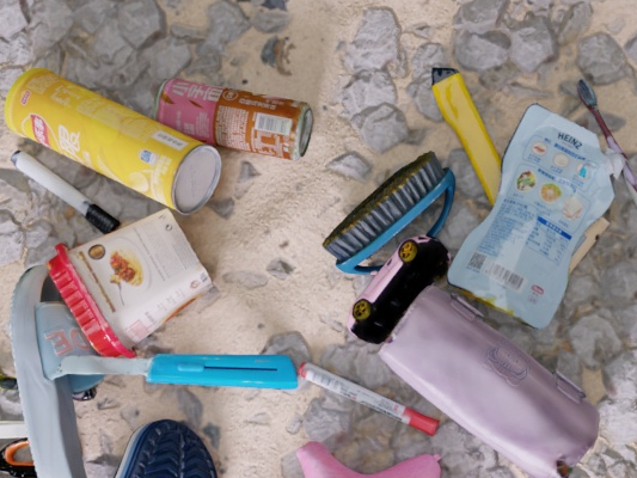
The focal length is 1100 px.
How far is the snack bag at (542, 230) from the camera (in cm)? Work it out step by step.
Edges: (583, 127), (493, 307)
Real span across the view: about 18.6 cm
Span in pixels = sqrt((583 - 493)^2 + (307 - 127)^2) = 201 px
Distance = focal length * real span / span in pixels = 1100 * 18.6 / 201 = 101.8 cm
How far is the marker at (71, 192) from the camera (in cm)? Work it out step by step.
Edges: (12, 153), (115, 230)
Real span across the view: about 12.8 cm
Span in pixels = sqrt((115 - 12)^2 + (230 - 153)^2) = 129 px
Distance = focal length * real span / span in pixels = 1100 * 12.8 / 129 = 109.1 cm
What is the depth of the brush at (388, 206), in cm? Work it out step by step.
Edges: (341, 271), (452, 171)
Real span across the view: about 14.3 cm
Span in pixels = sqrt((452 - 341)^2 + (271 - 171)^2) = 149 px
Distance = focal length * real span / span in pixels = 1100 * 14.3 / 149 = 105.6 cm
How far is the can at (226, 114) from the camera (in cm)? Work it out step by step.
Edges: (157, 104), (311, 134)
Real span across the view: about 15.3 cm
Span in pixels = sqrt((311 - 157)^2 + (134 - 104)^2) = 157 px
Distance = focal length * real span / span in pixels = 1100 * 15.3 / 157 = 107.2 cm
